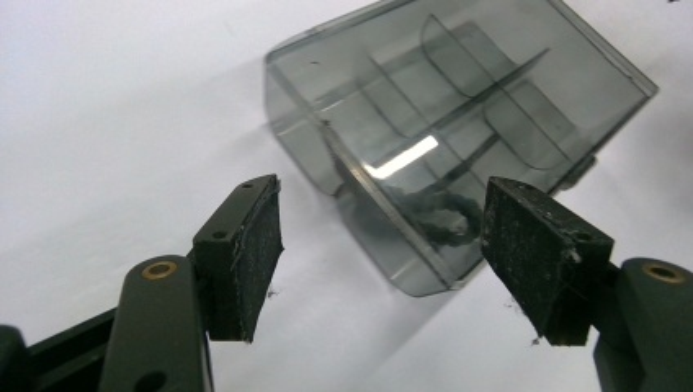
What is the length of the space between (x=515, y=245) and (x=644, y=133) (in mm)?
255

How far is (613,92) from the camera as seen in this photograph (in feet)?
0.699

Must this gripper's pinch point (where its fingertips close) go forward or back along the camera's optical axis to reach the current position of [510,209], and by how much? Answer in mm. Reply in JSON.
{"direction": "back", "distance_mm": 21}

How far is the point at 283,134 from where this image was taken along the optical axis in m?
0.180

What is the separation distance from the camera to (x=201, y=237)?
0.072 meters

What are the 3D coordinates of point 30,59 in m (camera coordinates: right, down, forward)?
(-0.160, -0.069, 0.178)

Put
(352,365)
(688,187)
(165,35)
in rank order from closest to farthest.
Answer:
(352,365)
(165,35)
(688,187)

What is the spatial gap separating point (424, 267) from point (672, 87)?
304 mm

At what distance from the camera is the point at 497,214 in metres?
0.098

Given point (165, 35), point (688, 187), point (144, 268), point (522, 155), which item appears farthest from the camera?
point (688, 187)

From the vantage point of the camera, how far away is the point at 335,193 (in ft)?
0.557

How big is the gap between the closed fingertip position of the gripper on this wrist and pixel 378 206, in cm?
2.8

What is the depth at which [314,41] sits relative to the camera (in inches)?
6.39

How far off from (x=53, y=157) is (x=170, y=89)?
0.063 m

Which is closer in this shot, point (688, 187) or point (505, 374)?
point (505, 374)

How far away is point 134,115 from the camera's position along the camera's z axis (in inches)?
7.01

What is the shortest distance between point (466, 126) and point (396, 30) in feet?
0.235

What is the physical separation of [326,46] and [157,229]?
0.382 ft

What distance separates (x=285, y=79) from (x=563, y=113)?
198mm

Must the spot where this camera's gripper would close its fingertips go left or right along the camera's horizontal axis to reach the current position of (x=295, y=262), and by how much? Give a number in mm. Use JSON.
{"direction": "left", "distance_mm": 34}

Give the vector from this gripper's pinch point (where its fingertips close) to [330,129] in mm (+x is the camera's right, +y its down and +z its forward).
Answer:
(-16, -29, 34)

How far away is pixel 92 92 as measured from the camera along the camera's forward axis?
178 mm

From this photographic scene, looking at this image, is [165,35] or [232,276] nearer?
[232,276]

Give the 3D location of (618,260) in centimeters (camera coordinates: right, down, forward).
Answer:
(16.5, 3.9, 21.4)

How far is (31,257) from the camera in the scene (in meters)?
0.146

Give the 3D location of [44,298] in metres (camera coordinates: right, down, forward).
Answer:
(-0.122, 0.041, 0.142)
